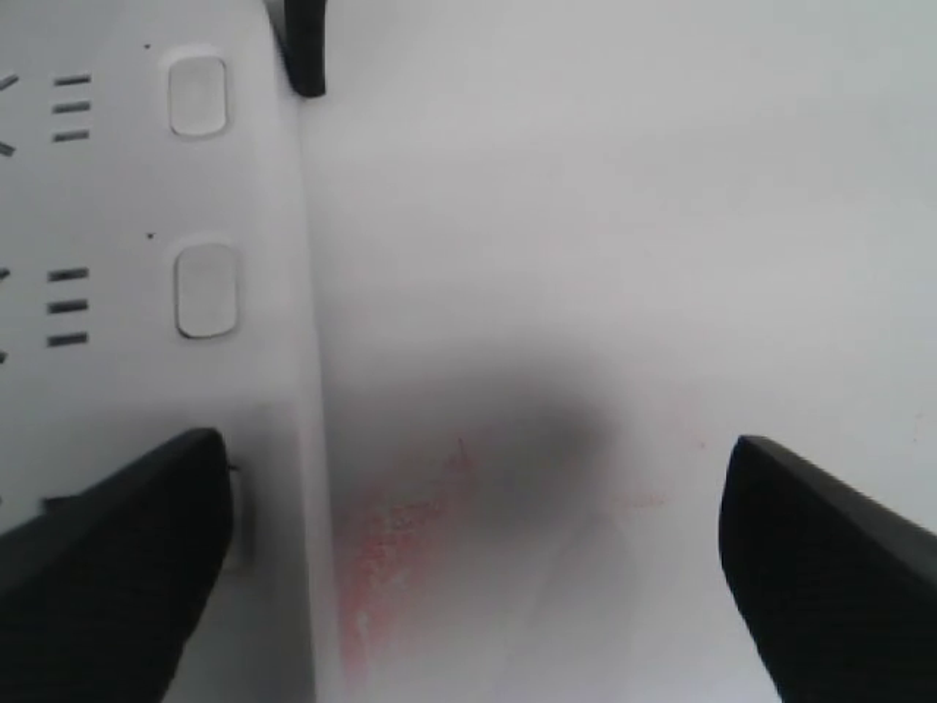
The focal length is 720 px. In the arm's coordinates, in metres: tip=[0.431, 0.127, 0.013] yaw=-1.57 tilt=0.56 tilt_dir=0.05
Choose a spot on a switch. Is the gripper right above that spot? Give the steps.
Switch: at (207, 267)
Where the gripper would land: (475, 512)
Offset right in the picture ≈ -0.050 m
Offset up in the picture ≈ 0.044 m
Picture right, in the arm's axes = (cos(yaw), sin(yaw)) = (cos(-1.57), sin(-1.57)) = (0.001, -1.000)
Picture up, in the arm's axes = (-sin(yaw), cos(yaw)) = (1.000, 0.001)
Move = offset right × picture right + offset up × picture up = -0.050 × (0.001, -1.000) + 0.044 × (1.000, 0.001) = (0.044, 0.050) m
New position = tip + move = (0.431, 0.127) + (0.044, 0.050) = (0.475, 0.177) m
Distance to move = √(0.044² + 0.050²) = 0.067 m
Lined up (within 0.02 m)? 0.067 ≥ 0.02, so no
